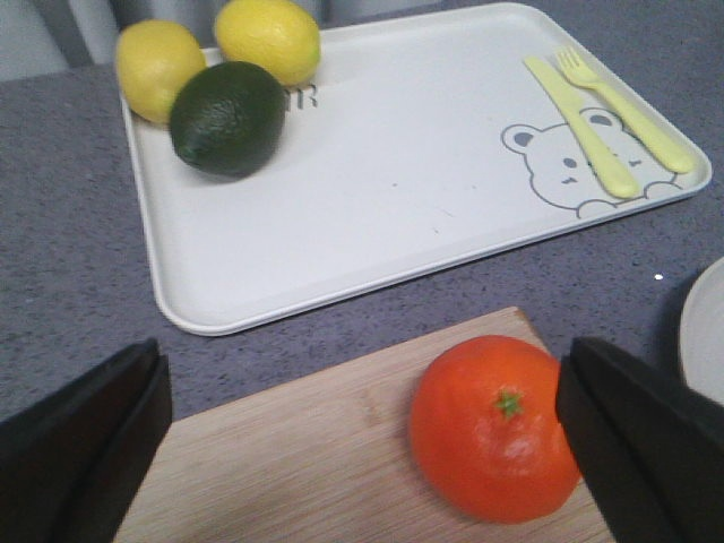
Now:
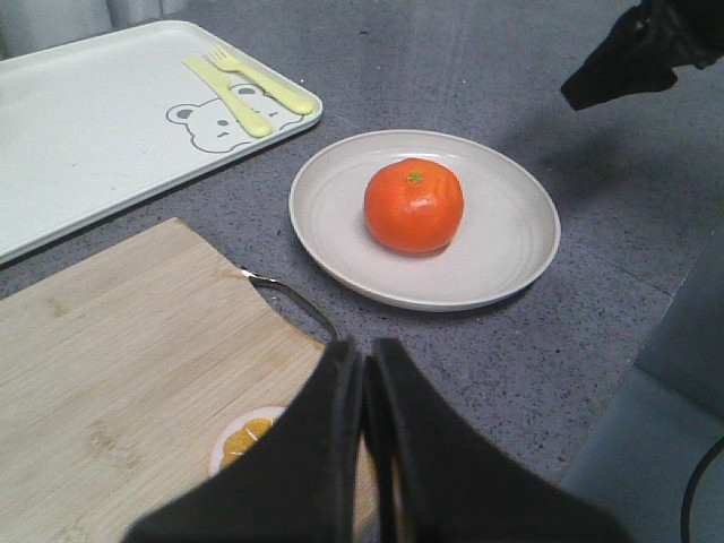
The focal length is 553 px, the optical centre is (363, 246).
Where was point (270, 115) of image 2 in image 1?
[632, 165]
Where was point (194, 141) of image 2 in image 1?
[533, 183]
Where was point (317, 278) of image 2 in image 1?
hidden
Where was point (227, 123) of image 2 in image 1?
[576, 165]
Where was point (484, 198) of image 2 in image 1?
out of view
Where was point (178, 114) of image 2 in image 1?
[515, 138]
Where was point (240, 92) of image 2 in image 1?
[592, 119]
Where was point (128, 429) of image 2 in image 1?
out of view
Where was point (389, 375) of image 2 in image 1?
on the gripper
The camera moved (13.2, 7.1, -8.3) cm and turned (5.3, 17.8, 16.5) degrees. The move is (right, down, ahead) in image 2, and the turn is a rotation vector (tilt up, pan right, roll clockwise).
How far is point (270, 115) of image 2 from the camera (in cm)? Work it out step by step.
In image 1: (632, 165)
Lens distortion: small
With the camera's turn undone = (632, 165) rotated by (-5.3, -17.8, -16.5) degrees = (419, 179)
Disparity in x = 419 - 270 = 149 px
Pixels from centre = 419 - 363 = 56 px
Depth = (focal length · move right - pixels from centre · move ahead) / disparity = (553 · 13.2 - 56 · (-8.3)) / 149 = (7299.6 - (-464.8)) / 149 = 7764.4 / 149 = 52.1 cm
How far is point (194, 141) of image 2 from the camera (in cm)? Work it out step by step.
In image 1: (533, 183)
Lens distortion: small
With the camera's turn undone = (533, 183) rotated by (-5.3, -17.8, -16.5) degrees = (341, 216)
Disparity in x = 341 - 194 = 147 px
Pixels from centre = 341 - 363 = -22 px
Depth = (focal length · move right - pixels from centre · move ahead) / disparity = (553 · 13.2 - (-22) · (-8.3)) / 147 = (7299.6 - 182.6) / 147 = 7117 / 147 = 48.4 cm
